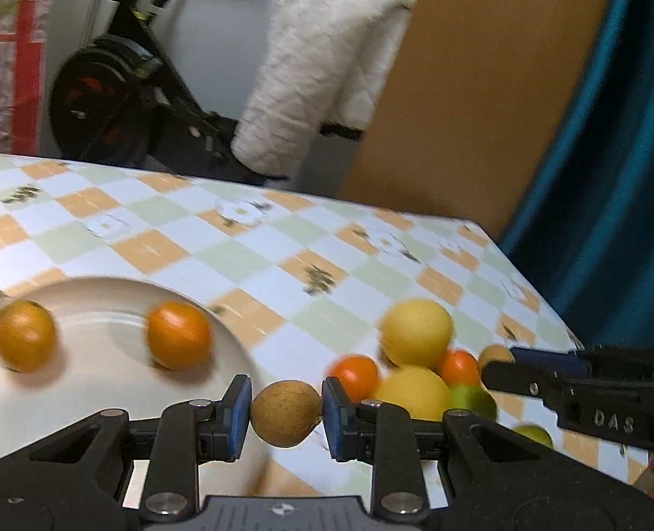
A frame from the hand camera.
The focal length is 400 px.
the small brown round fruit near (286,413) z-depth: 12.8 centimetres
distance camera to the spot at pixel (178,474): 6.6 centimetres
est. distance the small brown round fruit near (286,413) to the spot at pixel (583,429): 13.7 centimetres
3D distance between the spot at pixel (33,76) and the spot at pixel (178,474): 114.8 centimetres
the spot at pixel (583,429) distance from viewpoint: 14.5 centimetres
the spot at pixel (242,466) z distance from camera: 19.1 centimetres
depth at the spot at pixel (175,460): 7.1 centimetres
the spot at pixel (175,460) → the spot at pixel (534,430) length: 27.3 centimetres
